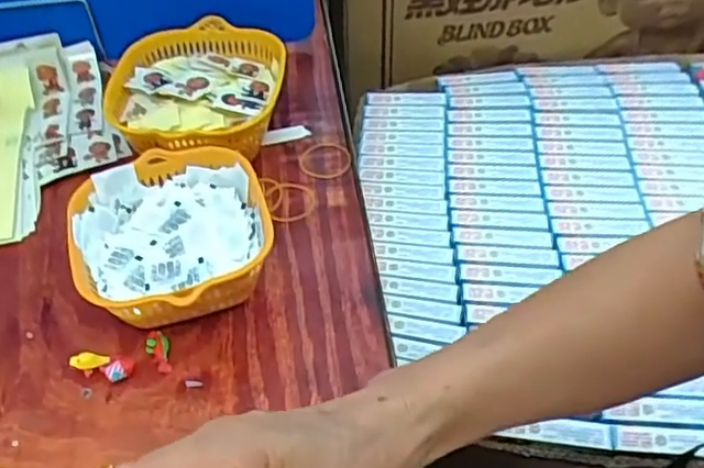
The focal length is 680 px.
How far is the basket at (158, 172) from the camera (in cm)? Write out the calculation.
Edges: (66, 236), (275, 236)
True size ≈ 15.1 cm
Size in the image = 275 - 66 = 209 px
Depth = focal length × true size / size in the image = 680 × 15.1 / 209 = 49.1 cm
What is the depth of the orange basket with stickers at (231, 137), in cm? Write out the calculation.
Edges: (105, 87), (281, 87)
True size ≈ 15.4 cm
Size in the image = 281 - 105 = 176 px
Depth = focal length × true size / size in the image = 680 × 15.4 / 176 = 59.5 cm
